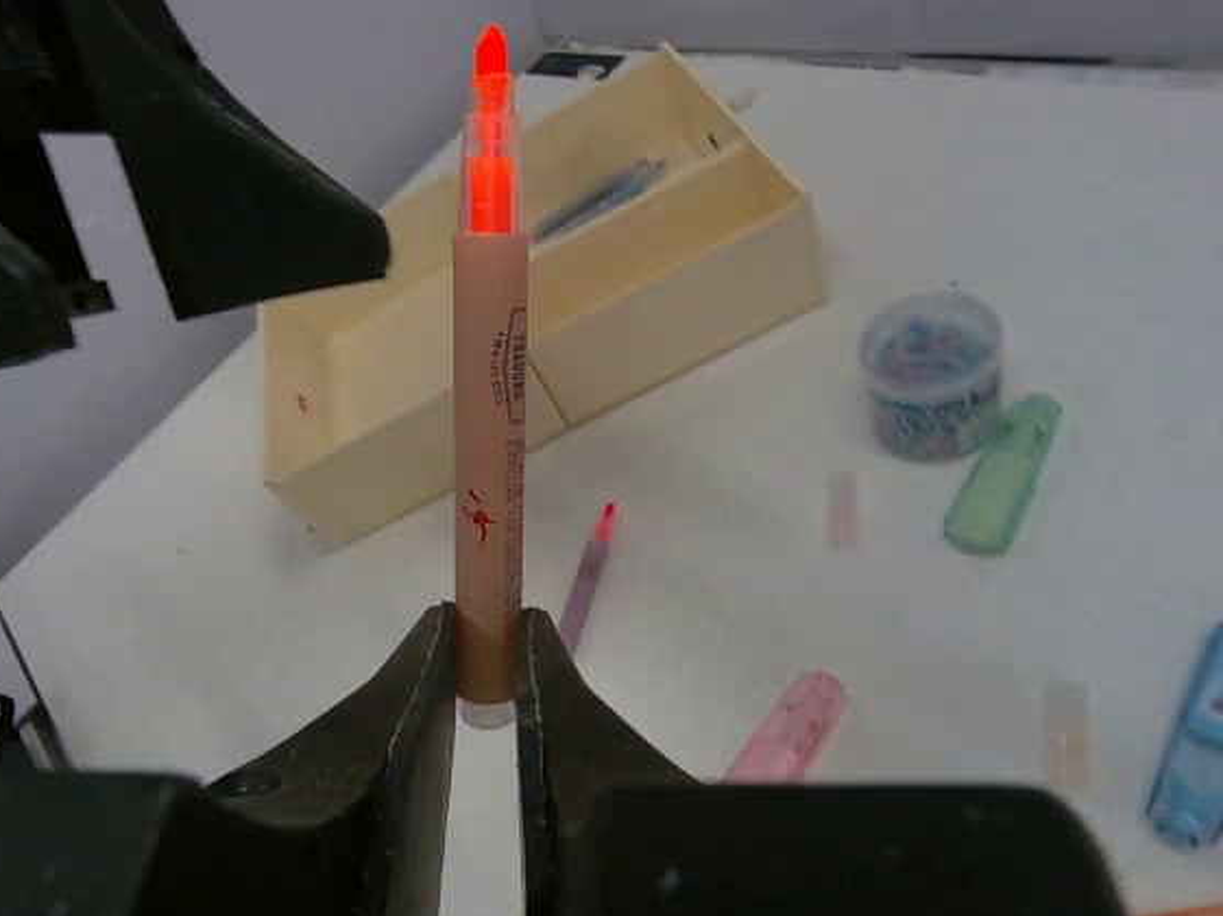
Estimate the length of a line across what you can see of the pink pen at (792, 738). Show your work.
True span: about 2.5 cm
Endpoints: (766, 718), (816, 756)
Span in the image = sqrt((816 - 766)^2 + (756 - 718)^2) = 63 px
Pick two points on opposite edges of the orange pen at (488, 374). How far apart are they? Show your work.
True span: about 1.1 cm
Endpoints: (454, 374), (526, 374)
Span in the image = 526 - 454 = 72 px
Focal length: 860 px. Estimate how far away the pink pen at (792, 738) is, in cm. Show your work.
Distance = focal length * true span / span in the image = 860 * 2.5 / 63 = 34.1 cm
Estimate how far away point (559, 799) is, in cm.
7.1
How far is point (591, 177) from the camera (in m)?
0.628
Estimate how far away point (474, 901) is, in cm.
37.6
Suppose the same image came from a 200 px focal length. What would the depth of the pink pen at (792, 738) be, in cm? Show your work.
Distance = focal length * true span / span in the image = 200 * 2.5 / 63 = 7.9 cm
